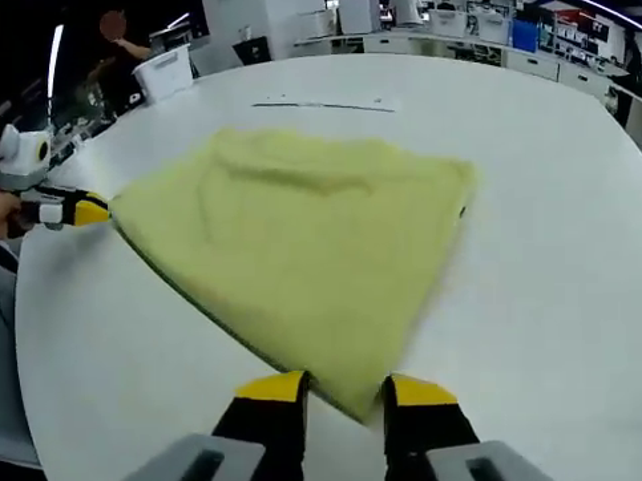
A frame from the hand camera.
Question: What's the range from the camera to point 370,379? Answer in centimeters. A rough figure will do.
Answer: 12

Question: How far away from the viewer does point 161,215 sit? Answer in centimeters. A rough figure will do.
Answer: 25

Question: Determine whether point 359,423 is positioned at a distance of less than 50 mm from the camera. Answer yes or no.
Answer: no

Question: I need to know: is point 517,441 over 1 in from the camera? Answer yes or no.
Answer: yes

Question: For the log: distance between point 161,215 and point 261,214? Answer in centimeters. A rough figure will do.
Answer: 12

